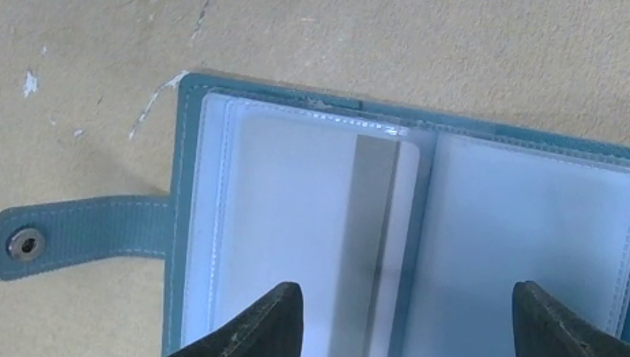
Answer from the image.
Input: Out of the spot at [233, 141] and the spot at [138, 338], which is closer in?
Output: the spot at [233, 141]
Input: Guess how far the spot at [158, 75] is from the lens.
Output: 203 mm
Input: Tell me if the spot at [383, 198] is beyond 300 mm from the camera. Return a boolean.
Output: false
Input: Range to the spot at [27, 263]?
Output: 185 mm
